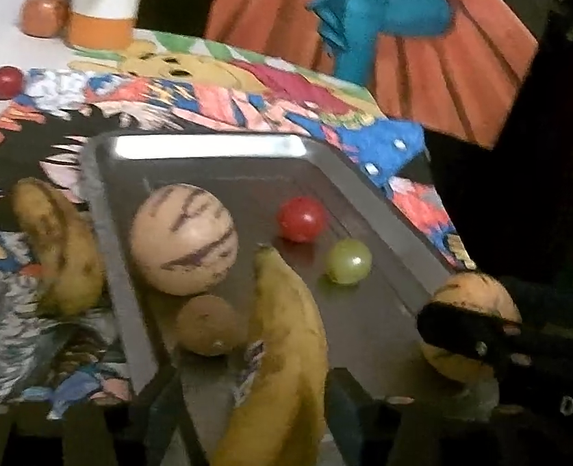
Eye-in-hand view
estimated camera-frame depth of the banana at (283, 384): 17.8 cm
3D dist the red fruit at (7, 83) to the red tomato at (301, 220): 28.8 cm
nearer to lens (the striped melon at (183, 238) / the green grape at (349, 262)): the striped melon
